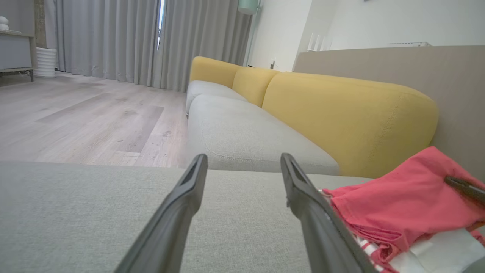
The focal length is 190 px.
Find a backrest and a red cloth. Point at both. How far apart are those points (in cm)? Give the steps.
Backrest: pixel (368, 120), depth ≈ 69.2 cm
Red cloth: pixel (396, 209), depth ≈ 26.2 cm
Gap in the image plane ≈ 31.4 cm
Depth gap = 69.2 - 26.2 = 43.0 cm
Total distance = sqrt(gap in the image plane^2 + depth gap^2) = sqrt(31.4^2 + 43.0^2) = 53.2 cm
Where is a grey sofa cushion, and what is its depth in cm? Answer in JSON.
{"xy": [243, 137], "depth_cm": 66.2}
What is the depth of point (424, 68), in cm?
78.3
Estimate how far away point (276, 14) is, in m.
2.33
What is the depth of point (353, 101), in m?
0.77
